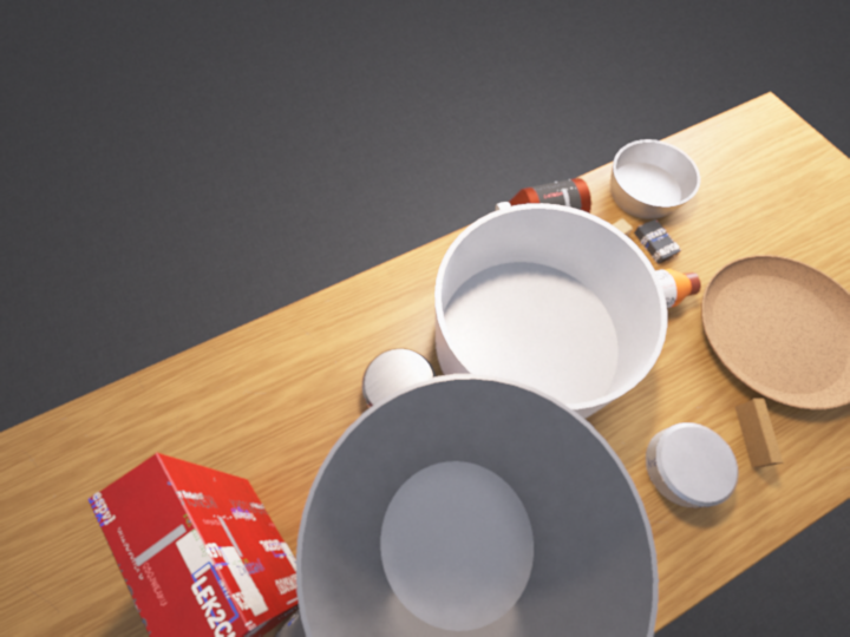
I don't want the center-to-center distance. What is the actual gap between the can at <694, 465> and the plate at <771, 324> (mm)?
80
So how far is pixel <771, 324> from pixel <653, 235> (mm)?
181
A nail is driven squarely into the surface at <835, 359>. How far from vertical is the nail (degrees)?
0
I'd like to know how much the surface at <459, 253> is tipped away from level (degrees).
89
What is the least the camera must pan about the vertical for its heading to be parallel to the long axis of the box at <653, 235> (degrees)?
24
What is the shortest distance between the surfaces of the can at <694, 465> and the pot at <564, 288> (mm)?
63
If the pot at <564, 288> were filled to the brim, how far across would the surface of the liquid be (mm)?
227
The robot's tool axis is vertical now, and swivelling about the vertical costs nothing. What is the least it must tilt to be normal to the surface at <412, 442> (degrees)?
77
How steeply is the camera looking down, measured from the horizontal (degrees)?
65
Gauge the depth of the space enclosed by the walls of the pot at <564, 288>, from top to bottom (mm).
114
